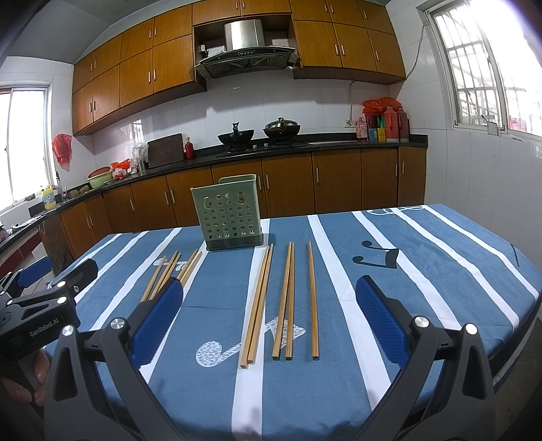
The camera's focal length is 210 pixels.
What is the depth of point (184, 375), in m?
0.17
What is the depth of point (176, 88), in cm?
145.3
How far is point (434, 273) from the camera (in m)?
0.27
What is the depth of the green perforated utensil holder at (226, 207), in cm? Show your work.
Real size ≈ 12.9 cm
Edge pixels: (198, 216), (258, 209)
Size in pixels = √((258 − 198)² + (216 − 209)²) = 60 px
Distance from the camera = focal length × real size / size in pixels = 210 × 12.9 / 60 = 45.1 cm
